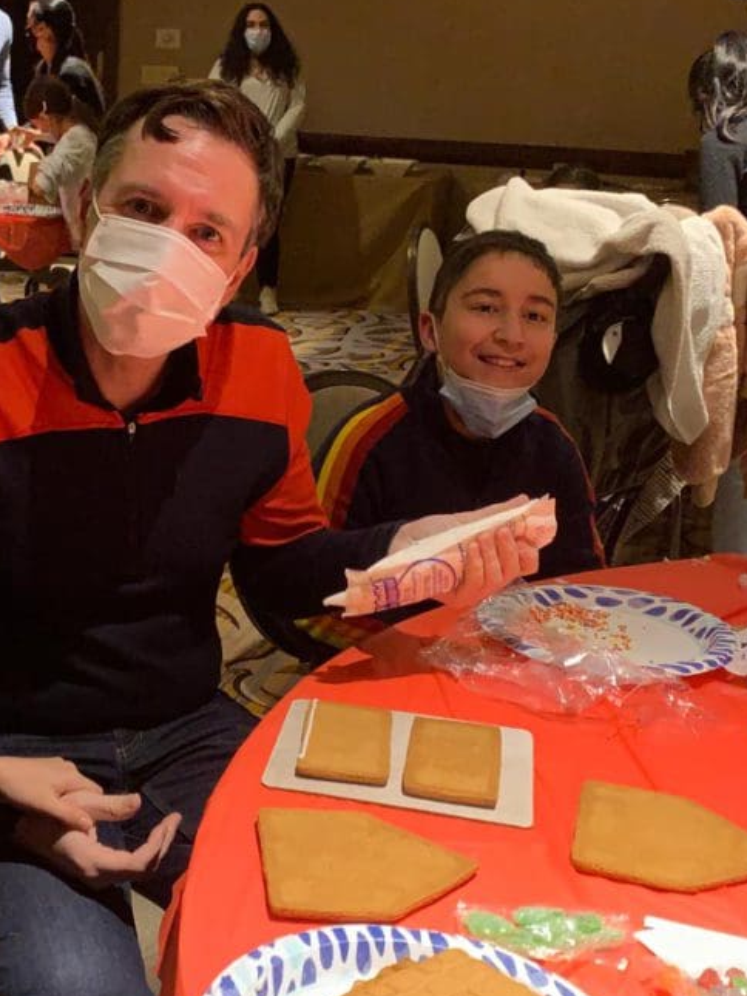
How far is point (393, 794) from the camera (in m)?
1.19
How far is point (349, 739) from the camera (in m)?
1.21
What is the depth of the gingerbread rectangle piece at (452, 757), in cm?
119.7
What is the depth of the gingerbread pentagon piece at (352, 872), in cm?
103.1
